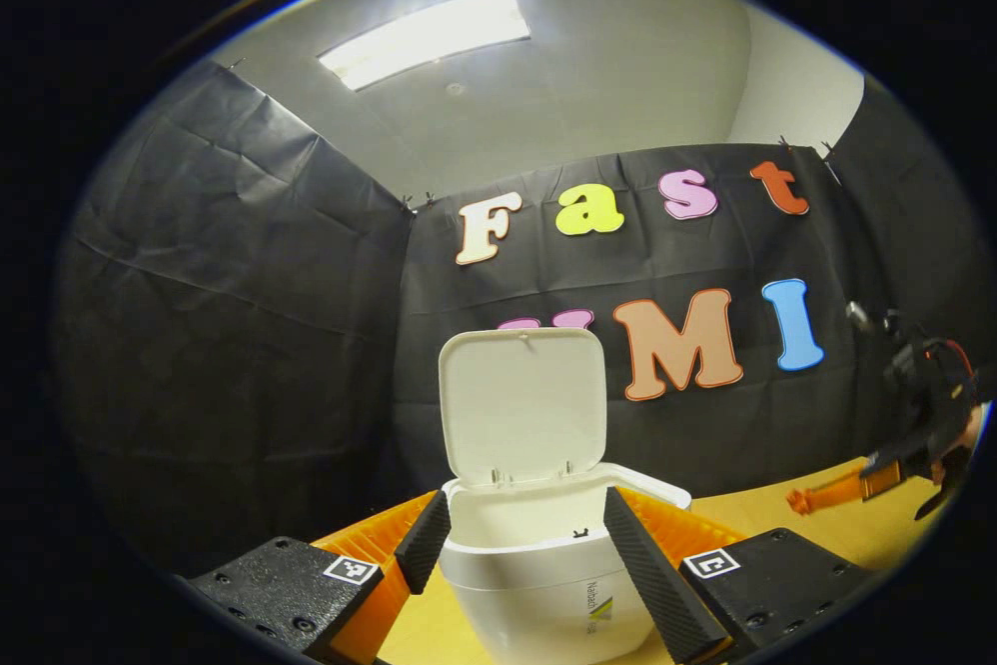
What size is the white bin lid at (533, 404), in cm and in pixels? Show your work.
Real span ≈ 19.0 cm
Endpoints: (440, 410), (606, 400)
Apparent span = sqrt((606 - 440)^2 + (410 - 400)^2) = 166 px
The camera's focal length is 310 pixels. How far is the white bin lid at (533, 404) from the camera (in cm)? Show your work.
Distance = focal length * real span / apparent span = 310 * 19.0 / 166 = 35.5 cm
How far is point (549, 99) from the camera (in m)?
1.382
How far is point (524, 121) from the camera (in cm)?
154.9
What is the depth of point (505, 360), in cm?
34.0
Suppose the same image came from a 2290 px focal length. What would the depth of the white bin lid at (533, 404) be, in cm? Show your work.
Distance = focal length * real span / apparent span = 2290 * 19.0 / 166 = 262.1 cm
